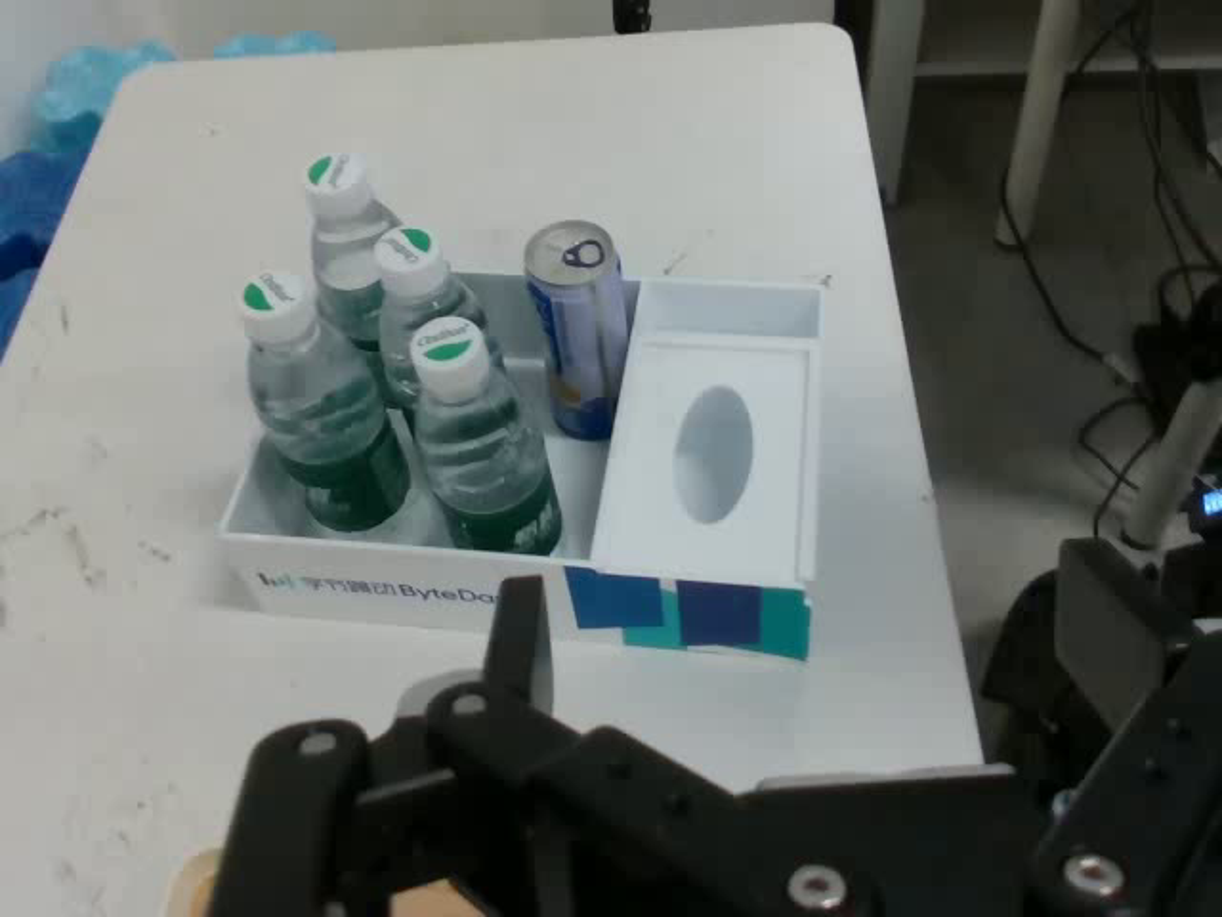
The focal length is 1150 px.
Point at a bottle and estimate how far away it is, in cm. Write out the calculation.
Pixel: (482, 449)
Endpoints: (422, 461), (530, 422)
Apparent size = √((530 - 422)² + (461 - 422)²) = 115 px
Real size ≈ 5.3 cm
Depth = focal length · real size / apparent size = 1150 · 5.3 / 115 = 53.0 cm
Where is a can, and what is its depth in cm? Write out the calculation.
Pixel: (575, 281)
Endpoints: (546, 337), (628, 321)
Apparent size = √((628 - 546)² + (337 - 321)²) = 84 px
Real size ≈ 4.6 cm
Depth = focal length · real size / apparent size = 1150 · 4.6 / 84 = 63.0 cm
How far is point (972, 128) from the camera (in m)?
1.72
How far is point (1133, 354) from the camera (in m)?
1.44
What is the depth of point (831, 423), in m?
0.69
